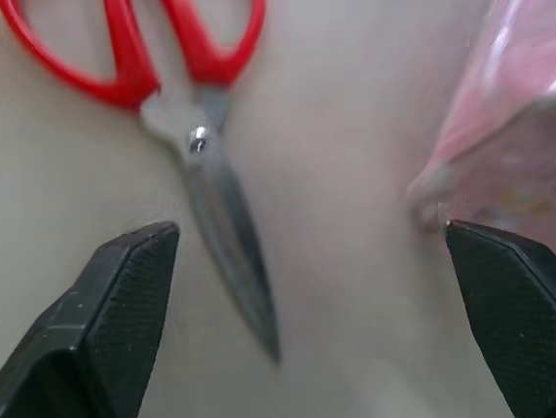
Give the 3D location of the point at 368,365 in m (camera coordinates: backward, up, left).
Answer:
(-0.103, -0.043, -0.025)

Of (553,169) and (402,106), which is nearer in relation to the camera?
(553,169)

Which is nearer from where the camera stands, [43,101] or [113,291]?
[113,291]

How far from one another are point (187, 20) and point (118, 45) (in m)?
0.022

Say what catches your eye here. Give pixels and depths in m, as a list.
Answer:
- pack (517,130): 0.080 m
- scissors (204,150): 0.112 m

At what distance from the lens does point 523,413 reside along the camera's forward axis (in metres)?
0.066

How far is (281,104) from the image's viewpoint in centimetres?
12.2

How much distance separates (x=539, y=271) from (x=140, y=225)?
0.312 ft

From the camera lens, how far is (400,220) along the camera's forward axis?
11.5 centimetres

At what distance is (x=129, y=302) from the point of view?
2.72 inches

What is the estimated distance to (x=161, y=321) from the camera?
0.084 metres

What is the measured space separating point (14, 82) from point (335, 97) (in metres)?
0.099

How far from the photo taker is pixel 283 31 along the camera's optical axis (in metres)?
0.128

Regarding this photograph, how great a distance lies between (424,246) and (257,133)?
0.061 m

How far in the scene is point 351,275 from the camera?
109 mm

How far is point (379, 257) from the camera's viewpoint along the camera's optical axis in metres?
0.112

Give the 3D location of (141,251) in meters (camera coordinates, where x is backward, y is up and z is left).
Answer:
(-0.077, -0.009, 0.027)
